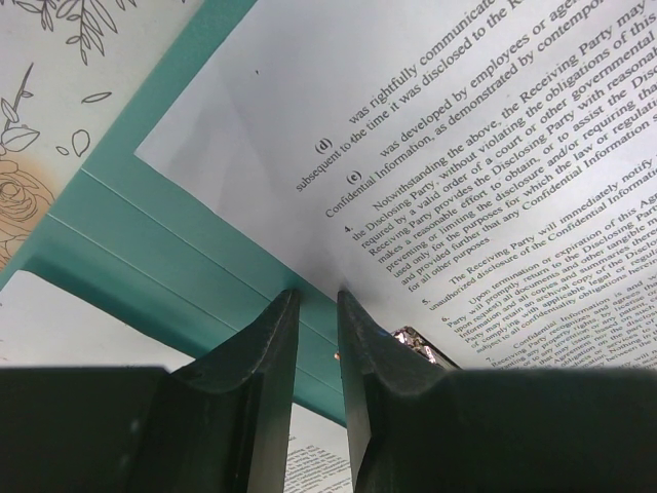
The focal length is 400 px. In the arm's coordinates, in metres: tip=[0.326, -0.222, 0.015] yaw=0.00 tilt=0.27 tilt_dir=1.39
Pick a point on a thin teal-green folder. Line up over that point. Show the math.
Thin teal-green folder: at (124, 240)
Going straight down, the gripper lands at: (316, 299)
Error right in the picture ≈ -0.063 m
Error up in the picture ≈ 0.027 m
Picture right, in the arm's axes = (cos(yaw), sin(yaw)) = (cos(0.00), sin(0.00)) = (1.000, 0.000)
Picture up, in the arm's axes = (-sin(yaw), cos(yaw)) = (0.000, 1.000)
Move = error right * picture right + error up * picture up = -0.063 * (1.000, 0.000) + 0.027 * (0.000, 1.000) = (-0.063, 0.027) m
Target = tip + move = (0.326, -0.222) + (-0.063, 0.027) = (0.263, -0.195) m
Distance to move = sqrt((-0.063)^2 + 0.027^2) = 0.069 m
Already lined up (within 0.02 m)? 0.069 >= 0.02, so no
